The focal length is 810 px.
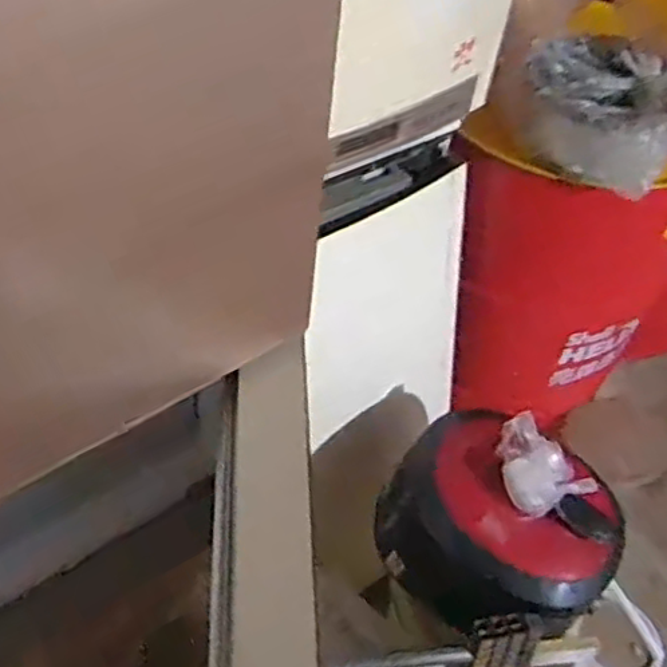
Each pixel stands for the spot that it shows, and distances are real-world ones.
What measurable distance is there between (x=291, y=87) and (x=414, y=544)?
2.722 ft

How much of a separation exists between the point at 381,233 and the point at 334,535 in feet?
1.83

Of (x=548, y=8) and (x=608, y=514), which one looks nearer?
(x=608, y=514)

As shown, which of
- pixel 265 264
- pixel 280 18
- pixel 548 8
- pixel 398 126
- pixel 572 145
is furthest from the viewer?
pixel 548 8

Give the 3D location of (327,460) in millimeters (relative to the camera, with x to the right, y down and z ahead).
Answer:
(-12, 236, 1507)

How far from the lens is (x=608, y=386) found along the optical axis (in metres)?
2.21

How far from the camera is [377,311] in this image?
1.48 meters

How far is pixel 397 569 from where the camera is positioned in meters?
1.32

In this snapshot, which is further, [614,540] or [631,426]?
[631,426]

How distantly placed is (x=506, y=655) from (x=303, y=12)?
92.3 cm

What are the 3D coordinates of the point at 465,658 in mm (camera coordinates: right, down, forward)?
(185, 456, 1139)

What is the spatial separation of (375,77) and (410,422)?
0.62 meters

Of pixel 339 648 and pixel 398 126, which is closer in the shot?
pixel 398 126

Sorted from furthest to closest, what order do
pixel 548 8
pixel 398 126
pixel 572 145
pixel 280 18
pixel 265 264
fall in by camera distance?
pixel 548 8 → pixel 572 145 → pixel 398 126 → pixel 265 264 → pixel 280 18

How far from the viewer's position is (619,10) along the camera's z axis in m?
1.43

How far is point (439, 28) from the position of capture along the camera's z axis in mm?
1192

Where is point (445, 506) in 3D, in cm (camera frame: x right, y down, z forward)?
(16.3, 25.3, 118.8)

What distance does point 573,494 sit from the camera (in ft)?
3.84

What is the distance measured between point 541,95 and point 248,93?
67.7 centimetres

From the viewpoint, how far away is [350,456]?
151.6 cm

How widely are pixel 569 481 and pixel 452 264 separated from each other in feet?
1.38

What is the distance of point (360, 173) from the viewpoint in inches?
51.31

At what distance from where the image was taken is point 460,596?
4.115 ft
